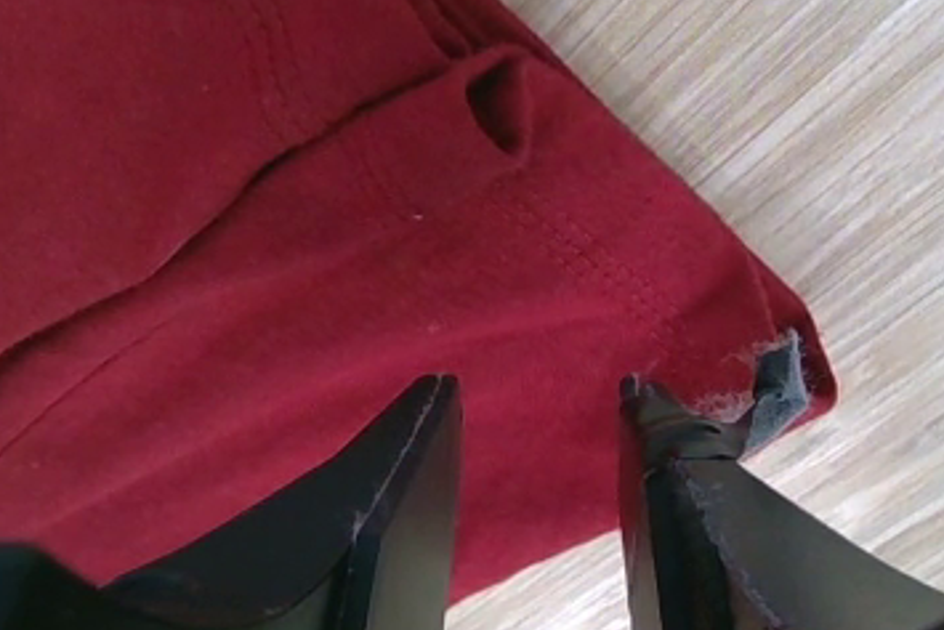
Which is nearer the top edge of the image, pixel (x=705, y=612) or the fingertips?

The fingertips

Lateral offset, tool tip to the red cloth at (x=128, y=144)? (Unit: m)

Left 0.064 m

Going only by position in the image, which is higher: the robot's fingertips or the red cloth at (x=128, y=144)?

The red cloth at (x=128, y=144)

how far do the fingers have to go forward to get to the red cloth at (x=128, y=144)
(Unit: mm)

About 37 mm

